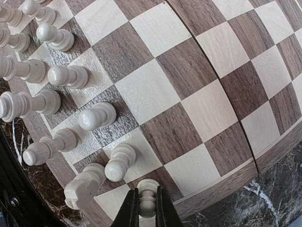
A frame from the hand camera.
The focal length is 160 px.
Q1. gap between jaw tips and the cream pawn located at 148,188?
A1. 0.3 in

